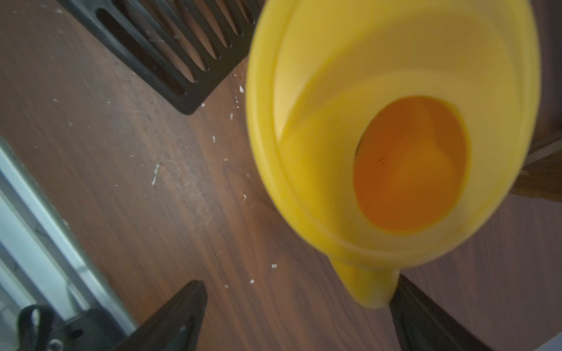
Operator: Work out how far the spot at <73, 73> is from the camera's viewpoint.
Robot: 14.8 cm
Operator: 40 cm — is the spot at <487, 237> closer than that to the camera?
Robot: yes
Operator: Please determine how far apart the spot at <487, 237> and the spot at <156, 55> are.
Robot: 35.9 cm
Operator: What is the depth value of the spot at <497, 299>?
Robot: 23.6 cm
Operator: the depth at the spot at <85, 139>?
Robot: 15.5 cm
